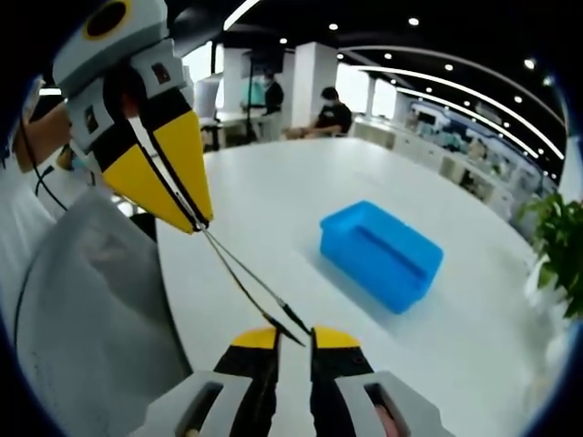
Q1. Give me the depth of the surface at (410, 218). Roughly is fine. Tell me briefly.
A1. 0.40 m.

Q2. How far does the camera sit from the surface at (364, 126)? Roughly is fine. Answer in a sentence.
A2. I'd estimate 2.76 m.

Q3. Depth of the surface at (311, 190) from the viewer? Roughly is fine. Tell me briefly.
A3. Roughly 0.46 m.

Q4. Find the distance between the surface at (360, 127) and the camera. Roughly is fine. Tell me briefly.
A4. Somewhere near 2.77 m.

Q5. What's farther from the viewpoint: the surface at (366, 243) or the surface at (329, 361)? Answer in a sentence.
A5. That's the surface at (366, 243).

Q6. Please report the distance between the lens and the surface at (336, 172). Roughly is fine. Tell me briefly.
A6. Depth: 0.57 m.

